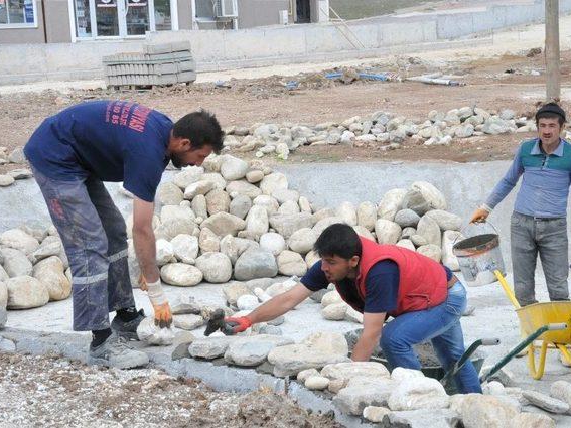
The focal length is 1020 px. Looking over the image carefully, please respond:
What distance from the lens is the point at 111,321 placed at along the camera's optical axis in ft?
21.1

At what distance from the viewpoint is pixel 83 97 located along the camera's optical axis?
17.4 metres

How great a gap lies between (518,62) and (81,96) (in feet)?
30.6

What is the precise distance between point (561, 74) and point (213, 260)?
39.9ft

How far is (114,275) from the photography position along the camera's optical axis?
599 centimetres

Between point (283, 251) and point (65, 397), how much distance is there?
393 centimetres

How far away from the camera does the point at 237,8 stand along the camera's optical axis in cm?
2790

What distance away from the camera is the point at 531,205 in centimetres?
664

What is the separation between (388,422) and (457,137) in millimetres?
7694

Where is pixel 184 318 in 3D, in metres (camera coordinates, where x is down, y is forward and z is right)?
(0.72, 7.08, -0.70)

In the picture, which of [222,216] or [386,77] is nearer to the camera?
[222,216]

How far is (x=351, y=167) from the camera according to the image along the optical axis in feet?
34.1

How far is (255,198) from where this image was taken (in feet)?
32.1

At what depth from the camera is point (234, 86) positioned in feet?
60.2

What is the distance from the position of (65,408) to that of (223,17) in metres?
23.2

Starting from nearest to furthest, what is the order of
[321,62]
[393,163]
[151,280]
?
[151,280] → [393,163] → [321,62]

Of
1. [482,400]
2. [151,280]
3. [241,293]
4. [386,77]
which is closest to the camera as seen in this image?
[482,400]

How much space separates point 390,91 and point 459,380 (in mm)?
12018

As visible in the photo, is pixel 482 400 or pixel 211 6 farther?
pixel 211 6

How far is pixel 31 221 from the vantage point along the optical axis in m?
9.64

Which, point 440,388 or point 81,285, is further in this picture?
point 81,285

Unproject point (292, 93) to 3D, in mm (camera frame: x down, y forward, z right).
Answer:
(-2032, 17235, 119)

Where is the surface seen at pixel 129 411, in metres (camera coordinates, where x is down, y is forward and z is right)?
(0.99, 5.13, -0.78)
